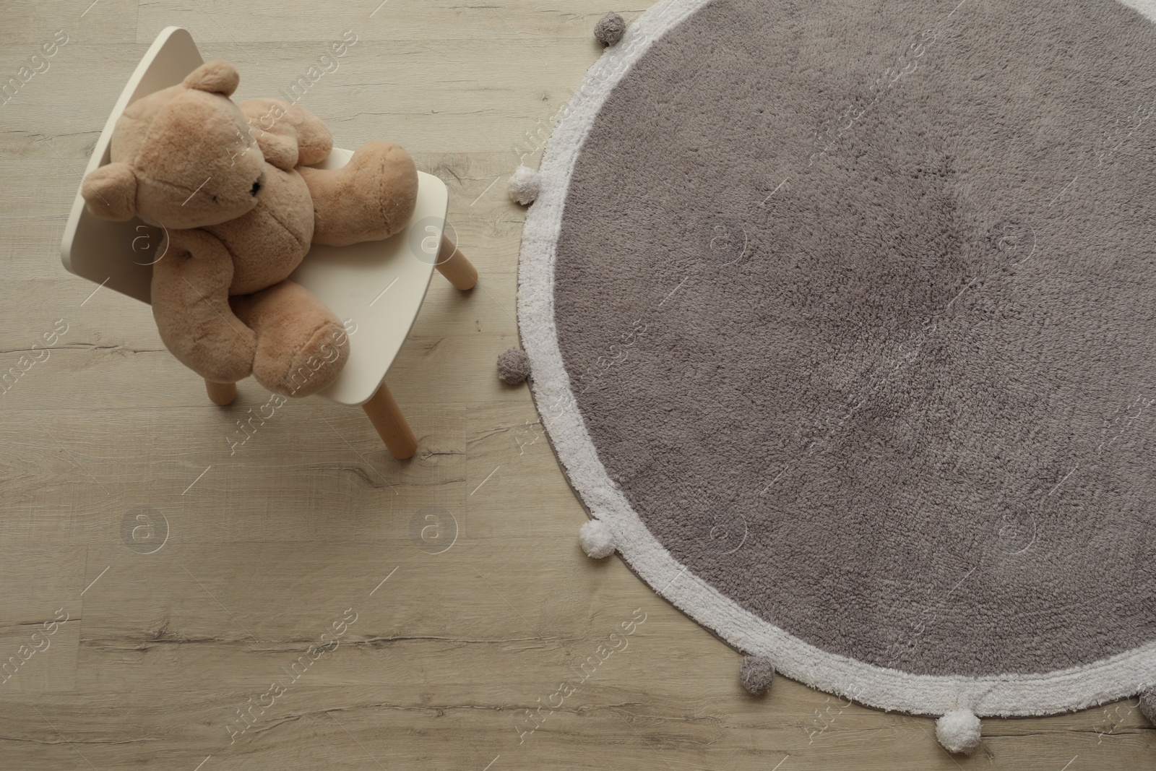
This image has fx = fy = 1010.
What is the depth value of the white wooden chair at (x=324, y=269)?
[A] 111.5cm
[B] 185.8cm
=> A
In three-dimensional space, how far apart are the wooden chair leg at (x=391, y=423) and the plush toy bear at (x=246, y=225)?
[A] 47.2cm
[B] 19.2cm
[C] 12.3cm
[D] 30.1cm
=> D
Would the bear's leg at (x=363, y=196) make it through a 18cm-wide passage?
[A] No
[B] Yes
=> B
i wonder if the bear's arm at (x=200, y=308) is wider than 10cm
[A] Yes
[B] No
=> B
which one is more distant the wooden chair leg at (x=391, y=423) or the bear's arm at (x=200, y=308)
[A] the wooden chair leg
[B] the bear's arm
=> A
